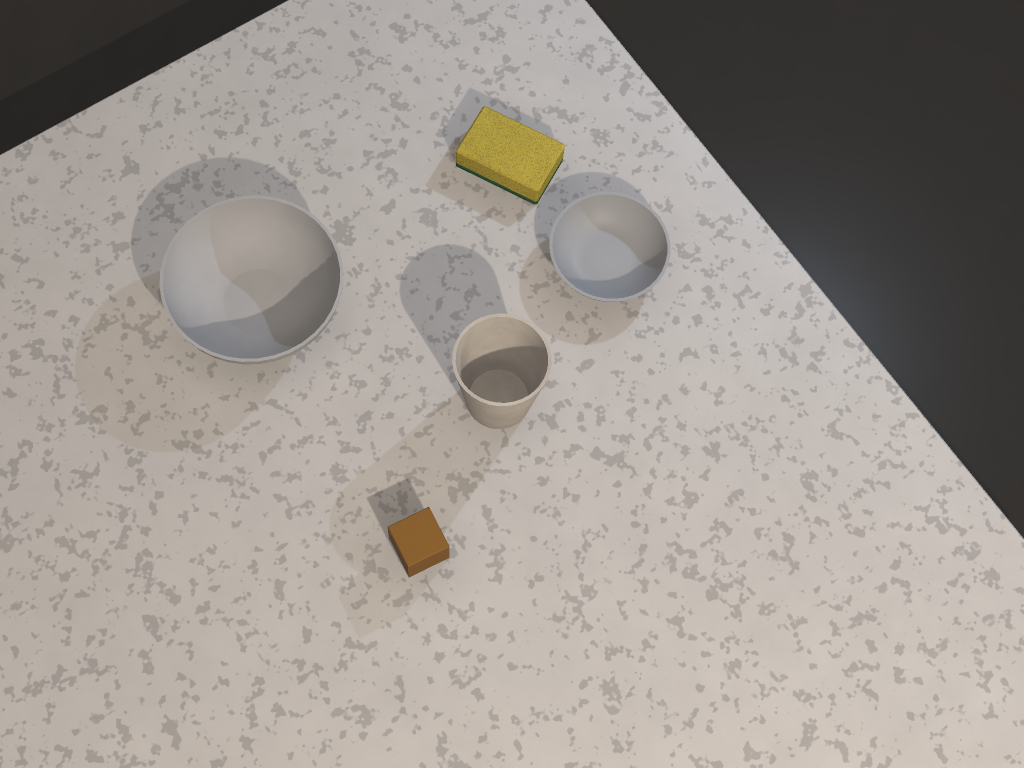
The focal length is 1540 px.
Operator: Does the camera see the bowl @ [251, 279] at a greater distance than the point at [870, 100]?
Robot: nope
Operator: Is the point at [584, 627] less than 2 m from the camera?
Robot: yep
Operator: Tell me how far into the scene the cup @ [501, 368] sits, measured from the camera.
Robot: approximately 1.42 m
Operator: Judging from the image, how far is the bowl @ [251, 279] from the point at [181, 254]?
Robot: approximately 0.07 m
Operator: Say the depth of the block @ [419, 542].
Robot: approximately 1.32 m
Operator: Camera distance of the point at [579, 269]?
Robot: approximately 1.46 m
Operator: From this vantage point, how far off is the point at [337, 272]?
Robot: approximately 1.40 m
